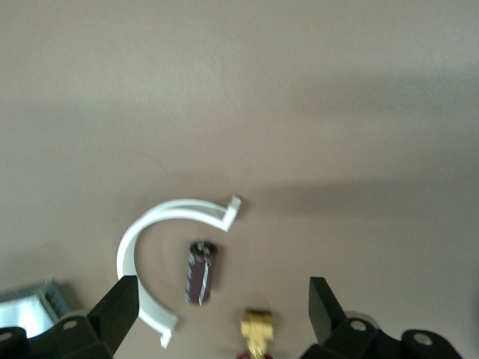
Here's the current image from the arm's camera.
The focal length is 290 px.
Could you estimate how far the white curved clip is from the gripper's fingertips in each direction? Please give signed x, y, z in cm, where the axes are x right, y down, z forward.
[-10.6, 0.0, 15.3]

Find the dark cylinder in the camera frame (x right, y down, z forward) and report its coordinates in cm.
[-4.1, 9.0, 29.2]

